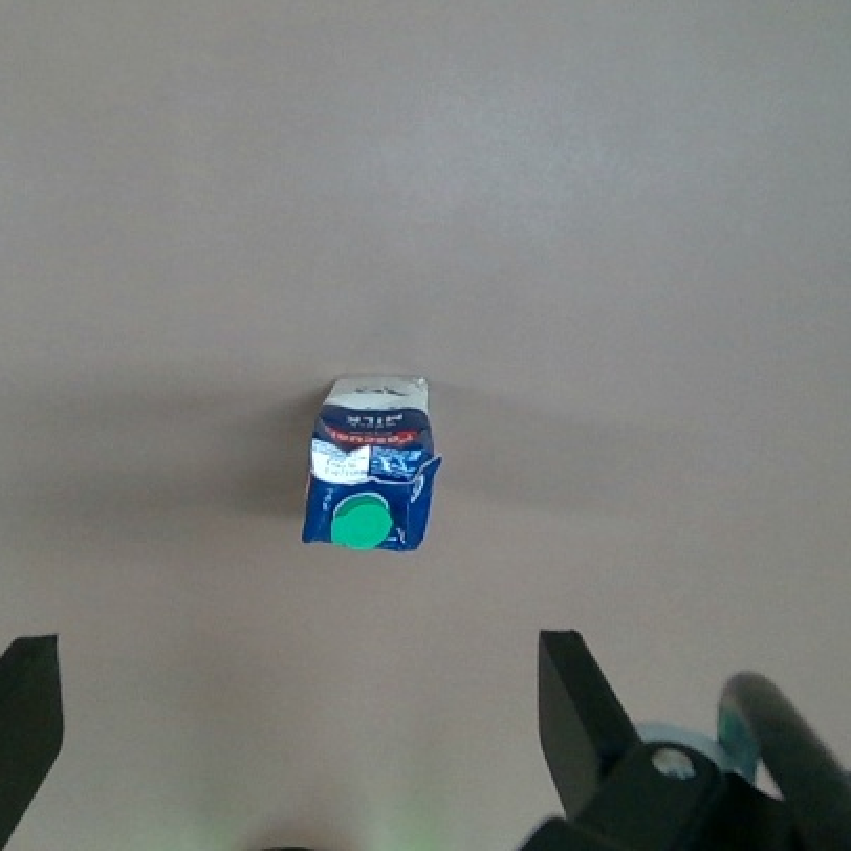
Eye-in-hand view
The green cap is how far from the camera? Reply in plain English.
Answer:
Around 45.3 cm.
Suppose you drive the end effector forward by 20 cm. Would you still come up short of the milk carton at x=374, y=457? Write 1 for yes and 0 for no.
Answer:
1
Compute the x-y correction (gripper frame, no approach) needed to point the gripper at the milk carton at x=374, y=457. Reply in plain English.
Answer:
It's 2.5 cm to the right and 3.2 cm down.
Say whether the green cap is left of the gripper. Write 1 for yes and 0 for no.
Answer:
0
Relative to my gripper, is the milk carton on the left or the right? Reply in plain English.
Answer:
The milk carton? right.
